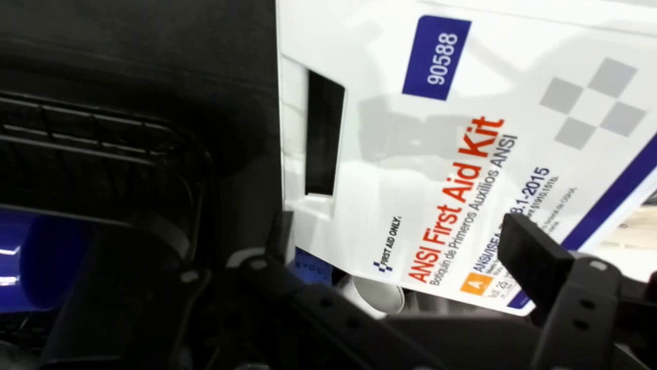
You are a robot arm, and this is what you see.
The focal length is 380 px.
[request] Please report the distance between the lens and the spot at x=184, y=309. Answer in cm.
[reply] 9cm.
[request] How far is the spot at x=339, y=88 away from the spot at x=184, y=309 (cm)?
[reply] 18cm.
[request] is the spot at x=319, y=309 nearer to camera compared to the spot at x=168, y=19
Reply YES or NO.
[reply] YES.
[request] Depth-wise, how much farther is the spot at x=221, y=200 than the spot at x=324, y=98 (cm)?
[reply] 7cm.
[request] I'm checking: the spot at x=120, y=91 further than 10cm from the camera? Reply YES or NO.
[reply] YES.
